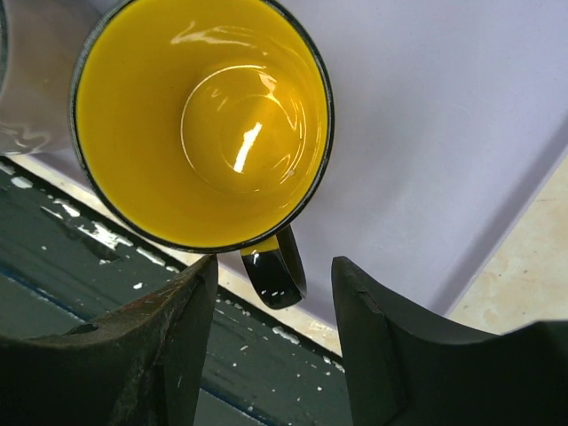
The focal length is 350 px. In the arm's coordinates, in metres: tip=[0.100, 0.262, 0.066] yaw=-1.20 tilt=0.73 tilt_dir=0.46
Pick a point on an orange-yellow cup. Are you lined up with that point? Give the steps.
Orange-yellow cup: pixel (200, 120)
Spot straight below the gripper: (275, 263)
Offset right in the picture: about -0.044 m
Offset up in the picture: about 0.064 m
Picture right, in the arm's axes = (cos(yaw), sin(yaw)) = (cos(-1.20), sin(-1.20)) = (0.362, -0.932)
Picture up, in the arm's axes = (-sin(yaw), cos(yaw)) = (0.932, 0.362)
Move = offset right * picture right + offset up * picture up = -0.044 * (0.362, -0.932) + 0.064 * (0.932, 0.362) = (0.044, 0.064) m
Goal = tip + move = (0.100, 0.262) + (0.044, 0.064) = (0.144, 0.326) m
Distance to move = sqrt(0.044^2 + 0.064^2) = 0.078 m
Lined up (within 0.02 m)? 0.078 >= 0.02, so no
